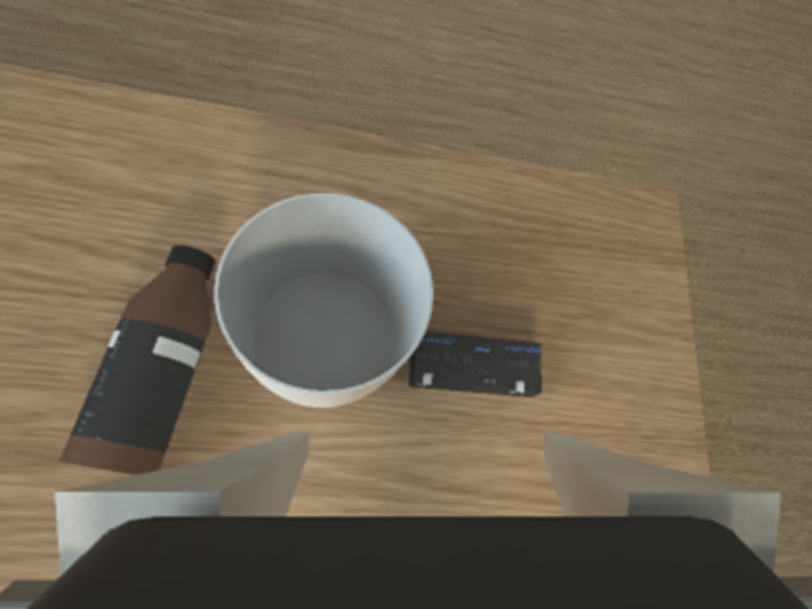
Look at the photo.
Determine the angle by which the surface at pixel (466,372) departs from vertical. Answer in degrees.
90

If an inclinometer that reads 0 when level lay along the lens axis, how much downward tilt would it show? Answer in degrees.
70

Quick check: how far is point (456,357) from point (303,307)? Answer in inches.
4.8

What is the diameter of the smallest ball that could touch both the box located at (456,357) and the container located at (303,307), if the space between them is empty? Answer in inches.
0.4

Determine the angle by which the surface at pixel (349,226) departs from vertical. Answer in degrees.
3

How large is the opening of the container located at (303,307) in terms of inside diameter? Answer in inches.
4.6

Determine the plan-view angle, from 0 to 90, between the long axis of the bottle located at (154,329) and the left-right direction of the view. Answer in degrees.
79

